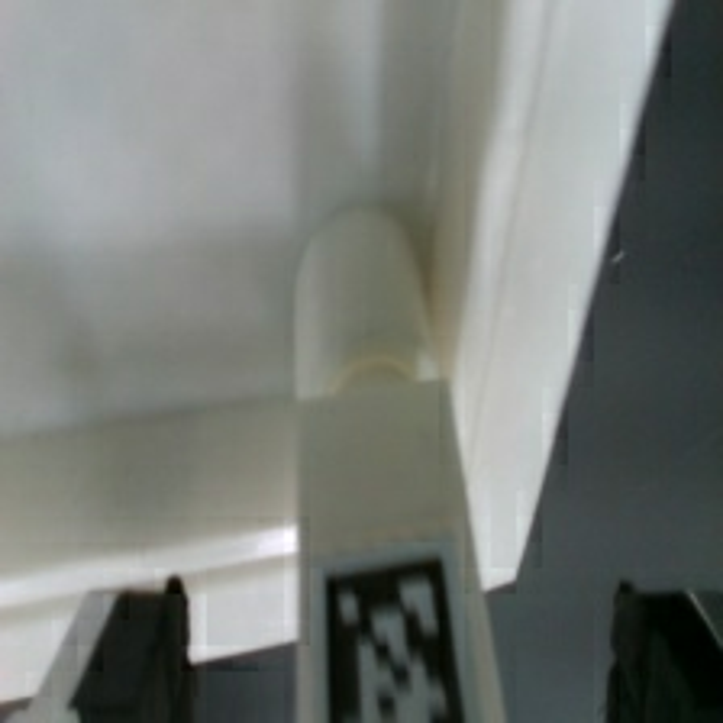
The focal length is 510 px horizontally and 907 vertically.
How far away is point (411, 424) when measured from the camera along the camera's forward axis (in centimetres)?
9.5

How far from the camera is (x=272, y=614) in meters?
0.140

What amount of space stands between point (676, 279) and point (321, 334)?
11.5 cm

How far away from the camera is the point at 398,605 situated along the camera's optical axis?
83 millimetres

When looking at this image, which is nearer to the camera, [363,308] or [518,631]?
[363,308]

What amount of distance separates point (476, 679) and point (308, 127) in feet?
0.245

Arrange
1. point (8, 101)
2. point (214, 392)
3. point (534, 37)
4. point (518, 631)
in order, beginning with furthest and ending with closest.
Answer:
1. point (518, 631)
2. point (214, 392)
3. point (8, 101)
4. point (534, 37)

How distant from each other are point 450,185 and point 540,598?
6.42 inches

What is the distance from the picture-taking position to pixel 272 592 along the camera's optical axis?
0.137 meters

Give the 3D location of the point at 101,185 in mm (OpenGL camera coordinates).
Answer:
(-58, 21, -113)

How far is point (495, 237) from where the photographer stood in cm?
10.1

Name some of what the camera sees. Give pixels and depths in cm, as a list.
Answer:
- large white panel [162, 292]: 12.5 cm

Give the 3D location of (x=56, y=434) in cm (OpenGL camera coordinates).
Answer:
(-8.1, -1.1, -13.3)

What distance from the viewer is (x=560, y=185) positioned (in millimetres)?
97

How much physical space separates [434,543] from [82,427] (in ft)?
0.323

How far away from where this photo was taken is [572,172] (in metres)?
0.097

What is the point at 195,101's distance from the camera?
108 millimetres

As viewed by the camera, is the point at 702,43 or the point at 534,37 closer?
the point at 534,37
